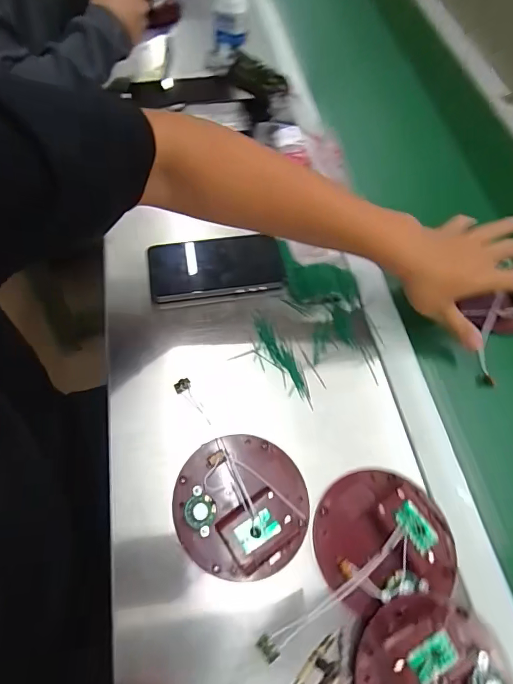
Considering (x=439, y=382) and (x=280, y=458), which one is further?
(x=439, y=382)

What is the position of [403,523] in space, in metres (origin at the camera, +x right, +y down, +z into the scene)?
(0.122, 0.155, 0.358)

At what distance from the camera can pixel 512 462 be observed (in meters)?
0.55

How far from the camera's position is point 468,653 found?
1.039ft

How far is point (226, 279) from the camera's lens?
1.511 ft

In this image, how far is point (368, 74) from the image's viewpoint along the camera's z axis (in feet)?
4.32

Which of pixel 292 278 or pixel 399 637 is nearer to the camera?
pixel 399 637

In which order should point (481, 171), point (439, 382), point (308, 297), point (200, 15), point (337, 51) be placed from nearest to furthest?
point (308, 297)
point (439, 382)
point (200, 15)
point (337, 51)
point (481, 171)

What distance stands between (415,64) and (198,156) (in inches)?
51.62

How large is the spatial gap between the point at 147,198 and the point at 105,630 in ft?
1.20

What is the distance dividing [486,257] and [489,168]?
130.8 centimetres

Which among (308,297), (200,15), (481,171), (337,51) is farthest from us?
(481,171)

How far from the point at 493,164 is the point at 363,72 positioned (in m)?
0.55

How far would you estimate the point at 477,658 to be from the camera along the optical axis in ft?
1.06

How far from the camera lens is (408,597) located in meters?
0.34

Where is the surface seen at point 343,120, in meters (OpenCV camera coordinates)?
(0.311, -0.845, 1.505)

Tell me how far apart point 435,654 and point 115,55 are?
0.82 meters

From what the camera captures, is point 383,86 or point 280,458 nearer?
point 280,458

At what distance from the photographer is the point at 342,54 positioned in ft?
4.14

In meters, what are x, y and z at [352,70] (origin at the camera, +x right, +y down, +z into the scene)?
(0.304, -0.912, 1.327)

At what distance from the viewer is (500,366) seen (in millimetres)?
547

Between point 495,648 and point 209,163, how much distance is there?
1.467 feet

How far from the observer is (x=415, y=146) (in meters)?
1.56
